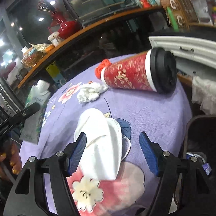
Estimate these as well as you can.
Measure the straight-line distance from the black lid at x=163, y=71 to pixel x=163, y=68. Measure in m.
Straight-line distance, the black lid at x=163, y=71 to pixel x=163, y=68: 0.005 meters.

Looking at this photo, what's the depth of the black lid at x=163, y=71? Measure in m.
The estimated depth of the black lid at x=163, y=71 from the camera is 0.128 meters.

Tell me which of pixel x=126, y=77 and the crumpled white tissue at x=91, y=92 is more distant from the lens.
For pixel x=126, y=77 versus the crumpled white tissue at x=91, y=92, the deeper object is the crumpled white tissue at x=91, y=92.

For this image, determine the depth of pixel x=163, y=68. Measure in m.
By my estimate, pixel x=163, y=68 is 0.126 meters from the camera.

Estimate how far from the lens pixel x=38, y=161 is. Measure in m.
Along the camera's viewing axis, pixel x=38, y=161 is 0.065 meters out.

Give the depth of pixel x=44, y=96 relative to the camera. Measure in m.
In this image, the depth of pixel x=44, y=96 is roughly 0.176 meters.

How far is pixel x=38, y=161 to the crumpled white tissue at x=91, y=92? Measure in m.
Going straight from pixel x=38, y=161 to the crumpled white tissue at x=91, y=92 covers 0.241 meters.

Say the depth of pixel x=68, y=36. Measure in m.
Pixel x=68, y=36 is at a depth of 0.731 meters.

